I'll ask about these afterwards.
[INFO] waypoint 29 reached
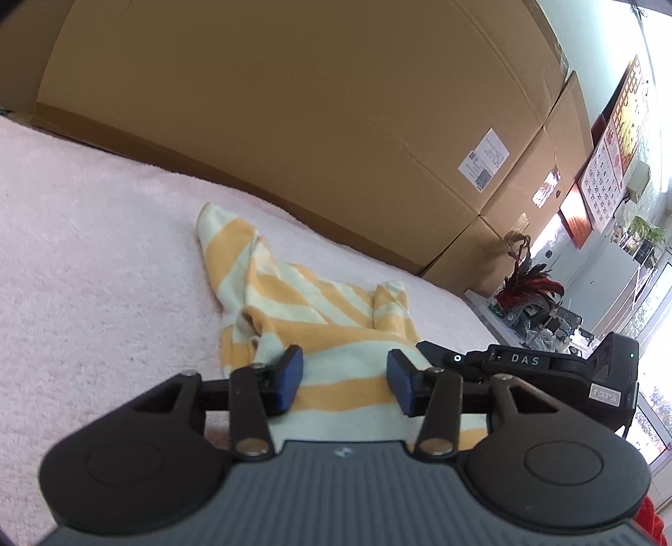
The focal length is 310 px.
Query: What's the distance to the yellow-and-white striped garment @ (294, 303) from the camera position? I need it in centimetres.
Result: 20.7
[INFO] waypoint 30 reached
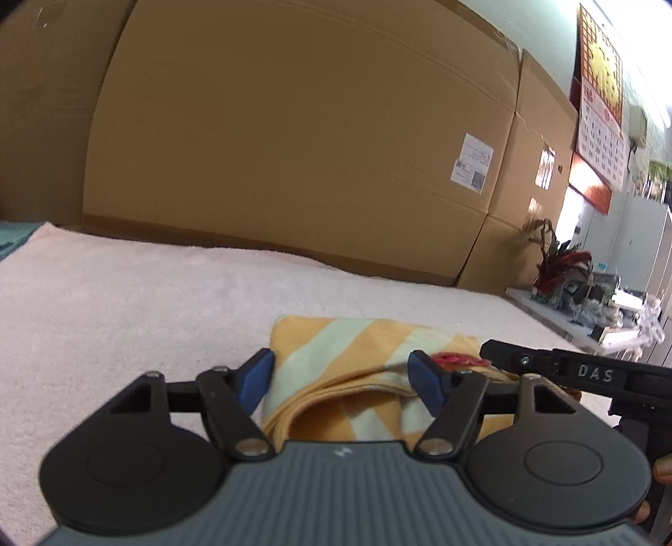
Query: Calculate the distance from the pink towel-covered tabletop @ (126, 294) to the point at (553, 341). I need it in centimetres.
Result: 55.9
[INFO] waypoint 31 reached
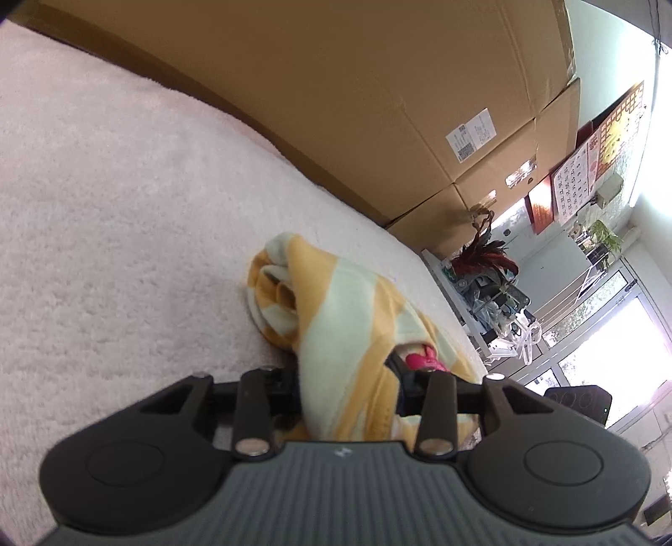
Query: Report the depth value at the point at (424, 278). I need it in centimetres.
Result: 54.2
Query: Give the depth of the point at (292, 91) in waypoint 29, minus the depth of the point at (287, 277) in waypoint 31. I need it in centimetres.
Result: 15.3
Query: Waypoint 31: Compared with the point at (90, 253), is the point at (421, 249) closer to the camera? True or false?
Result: False.
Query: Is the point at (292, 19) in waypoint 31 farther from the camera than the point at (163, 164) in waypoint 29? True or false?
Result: False.
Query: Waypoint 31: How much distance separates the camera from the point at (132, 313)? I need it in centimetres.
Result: 10.5
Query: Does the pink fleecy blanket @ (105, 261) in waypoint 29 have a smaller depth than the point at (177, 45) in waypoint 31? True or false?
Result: True.
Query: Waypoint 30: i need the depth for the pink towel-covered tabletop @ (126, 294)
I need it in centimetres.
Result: 23.3
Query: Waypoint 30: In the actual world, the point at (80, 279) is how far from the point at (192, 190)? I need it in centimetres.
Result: 19.8
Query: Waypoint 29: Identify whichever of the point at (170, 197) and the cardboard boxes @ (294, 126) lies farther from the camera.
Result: cardboard boxes @ (294, 126)
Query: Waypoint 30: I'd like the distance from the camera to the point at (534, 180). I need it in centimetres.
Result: 56.6
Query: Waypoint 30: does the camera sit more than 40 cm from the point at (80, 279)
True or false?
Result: False.
